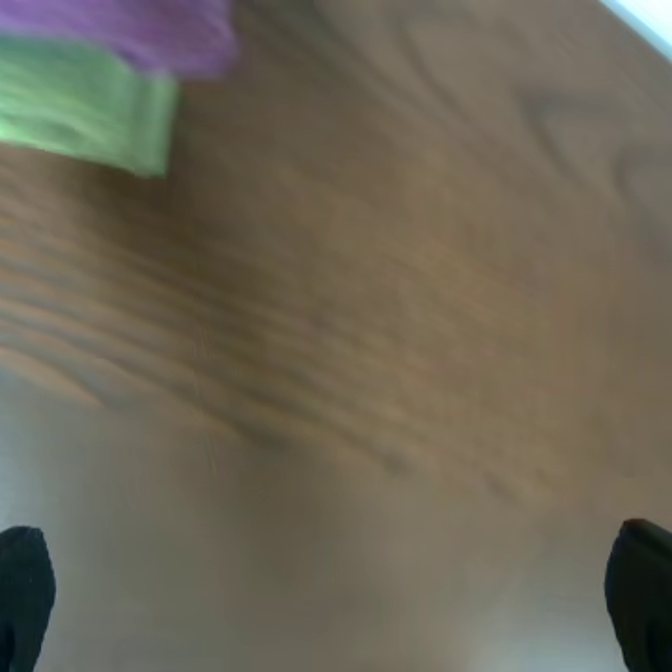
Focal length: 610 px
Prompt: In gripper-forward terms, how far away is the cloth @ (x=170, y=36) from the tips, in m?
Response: Still 0.205m.

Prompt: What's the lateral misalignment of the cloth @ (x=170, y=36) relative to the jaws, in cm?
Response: Probably 6.0cm left.

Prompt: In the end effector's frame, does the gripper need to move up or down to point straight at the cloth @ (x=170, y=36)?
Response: The gripper should go up.

